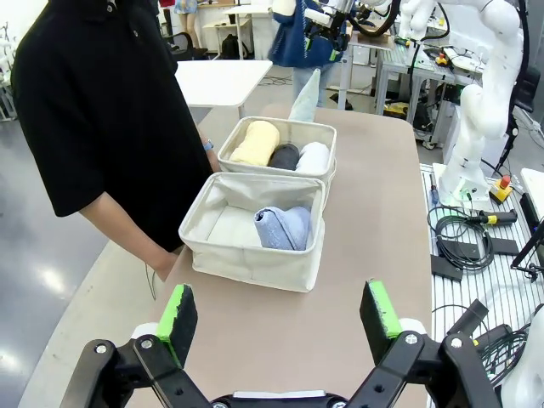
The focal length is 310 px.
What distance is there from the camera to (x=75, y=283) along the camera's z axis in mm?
1662

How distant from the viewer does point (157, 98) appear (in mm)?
627

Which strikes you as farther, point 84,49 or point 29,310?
point 29,310

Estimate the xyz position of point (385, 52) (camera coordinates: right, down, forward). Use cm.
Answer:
(87.1, -117.8, 202.2)

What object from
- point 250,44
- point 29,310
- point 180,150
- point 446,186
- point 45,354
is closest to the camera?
point 180,150

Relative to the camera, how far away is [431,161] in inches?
86.03

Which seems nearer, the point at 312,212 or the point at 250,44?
the point at 312,212

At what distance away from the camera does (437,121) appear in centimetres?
214.5

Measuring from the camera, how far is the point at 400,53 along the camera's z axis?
6.695 feet

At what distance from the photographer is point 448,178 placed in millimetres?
985

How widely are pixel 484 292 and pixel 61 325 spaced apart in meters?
2.06

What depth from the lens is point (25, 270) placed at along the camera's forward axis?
5.649 feet

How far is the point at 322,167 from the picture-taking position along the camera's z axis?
29.82 inches

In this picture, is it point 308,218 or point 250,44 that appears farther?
point 250,44

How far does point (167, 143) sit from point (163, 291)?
0.34 meters

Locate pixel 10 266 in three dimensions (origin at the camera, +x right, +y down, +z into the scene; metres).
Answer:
(-2.022, 0.459, 1.743)

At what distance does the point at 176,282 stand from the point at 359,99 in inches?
108.66

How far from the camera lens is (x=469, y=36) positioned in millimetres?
1872

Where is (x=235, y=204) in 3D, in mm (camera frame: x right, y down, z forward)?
(-93, -8, 795)

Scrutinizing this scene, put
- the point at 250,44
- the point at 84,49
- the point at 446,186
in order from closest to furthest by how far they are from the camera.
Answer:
the point at 84,49
the point at 446,186
the point at 250,44

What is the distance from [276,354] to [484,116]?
2.850 ft

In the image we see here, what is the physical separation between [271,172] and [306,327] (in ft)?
1.17

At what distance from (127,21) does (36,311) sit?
190.0 centimetres
